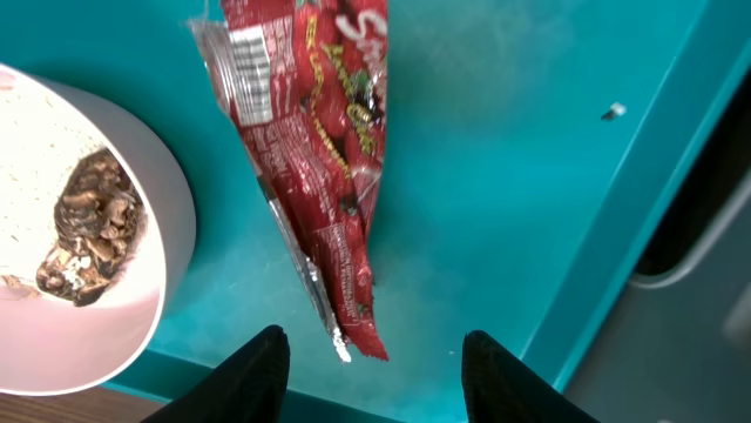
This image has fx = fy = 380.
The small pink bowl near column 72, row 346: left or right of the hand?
Left.
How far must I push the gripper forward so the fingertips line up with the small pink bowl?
Roughly 4.4 centimeters.
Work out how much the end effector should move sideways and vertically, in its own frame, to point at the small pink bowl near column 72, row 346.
Left 12.4 centimeters, down 4.5 centimeters.
